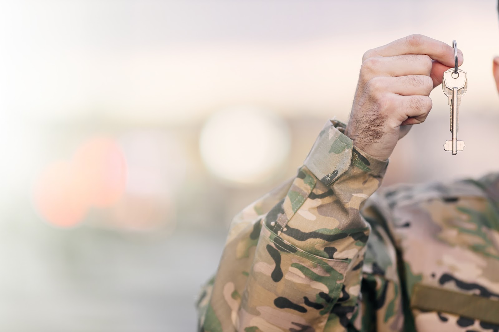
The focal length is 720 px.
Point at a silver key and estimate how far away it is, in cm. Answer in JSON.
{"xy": [454, 99], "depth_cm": 57.4}
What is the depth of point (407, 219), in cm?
80.2
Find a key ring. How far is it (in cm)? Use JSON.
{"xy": [455, 56], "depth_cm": 57.7}
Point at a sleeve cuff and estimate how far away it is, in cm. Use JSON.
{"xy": [339, 155], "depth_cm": 62.1}
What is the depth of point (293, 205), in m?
0.636
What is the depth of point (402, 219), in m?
0.806
